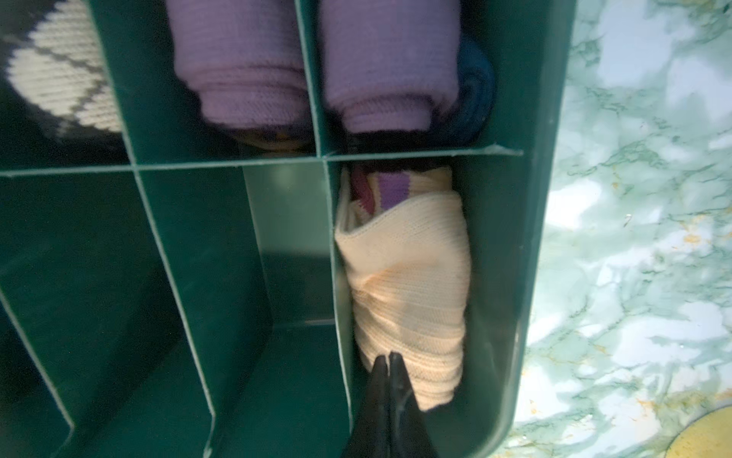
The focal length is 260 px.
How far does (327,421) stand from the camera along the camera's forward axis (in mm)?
119

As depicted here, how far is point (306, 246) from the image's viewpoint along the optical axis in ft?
0.523

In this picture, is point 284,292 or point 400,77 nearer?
point 400,77

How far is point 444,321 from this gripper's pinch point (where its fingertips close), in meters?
0.030

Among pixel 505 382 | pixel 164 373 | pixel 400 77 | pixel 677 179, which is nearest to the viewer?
pixel 400 77

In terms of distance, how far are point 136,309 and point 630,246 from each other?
305 millimetres

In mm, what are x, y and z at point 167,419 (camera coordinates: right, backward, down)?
(-102, -119, 86)

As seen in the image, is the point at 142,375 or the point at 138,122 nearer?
the point at 138,122

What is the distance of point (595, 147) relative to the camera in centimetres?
15.5

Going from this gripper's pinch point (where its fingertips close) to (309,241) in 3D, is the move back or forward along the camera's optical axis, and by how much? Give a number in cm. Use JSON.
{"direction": "forward", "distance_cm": 6.4}

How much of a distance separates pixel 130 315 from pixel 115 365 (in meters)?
0.021

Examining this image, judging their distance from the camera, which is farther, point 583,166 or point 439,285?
point 583,166

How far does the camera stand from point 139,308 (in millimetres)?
137

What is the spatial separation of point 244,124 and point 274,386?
12.3cm

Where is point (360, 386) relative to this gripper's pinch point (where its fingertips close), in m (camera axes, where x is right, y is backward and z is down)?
(-0.010, -0.023, 0.020)

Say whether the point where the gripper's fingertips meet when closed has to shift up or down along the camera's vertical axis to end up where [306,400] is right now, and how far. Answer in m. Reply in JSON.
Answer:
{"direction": "down", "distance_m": 0.033}

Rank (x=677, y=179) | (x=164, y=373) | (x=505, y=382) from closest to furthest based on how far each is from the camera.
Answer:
(x=505, y=382)
(x=164, y=373)
(x=677, y=179)

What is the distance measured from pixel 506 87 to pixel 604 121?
117mm

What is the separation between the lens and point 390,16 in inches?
2.79

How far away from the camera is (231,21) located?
7.4 centimetres

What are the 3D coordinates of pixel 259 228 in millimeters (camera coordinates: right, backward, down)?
(-76, -154, 3)

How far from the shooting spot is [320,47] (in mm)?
79

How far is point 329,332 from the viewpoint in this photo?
0.557 feet

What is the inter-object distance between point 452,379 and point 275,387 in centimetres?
9.3

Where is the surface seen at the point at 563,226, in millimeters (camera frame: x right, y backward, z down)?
(117, -169, 2)

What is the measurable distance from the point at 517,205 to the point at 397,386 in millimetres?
62

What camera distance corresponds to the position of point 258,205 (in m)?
0.150
